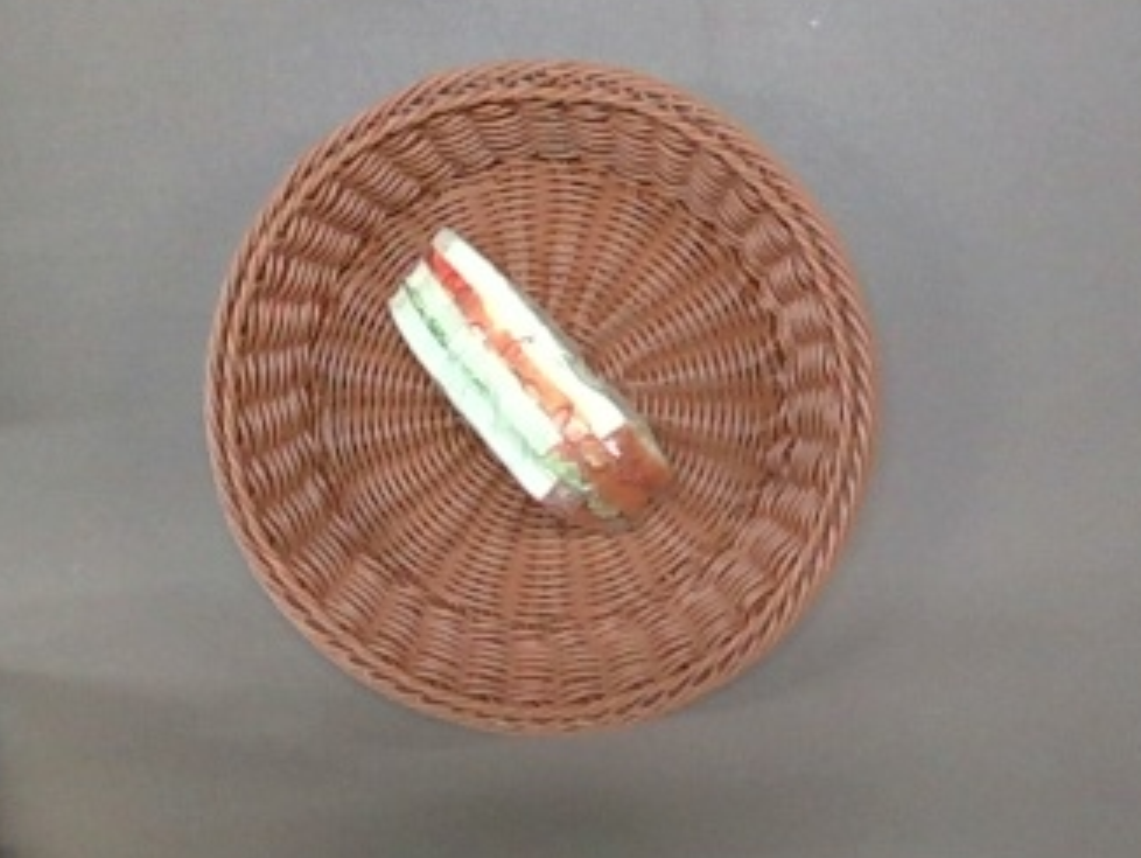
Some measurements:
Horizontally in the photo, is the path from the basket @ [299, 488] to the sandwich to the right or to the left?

right

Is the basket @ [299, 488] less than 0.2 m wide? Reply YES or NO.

NO

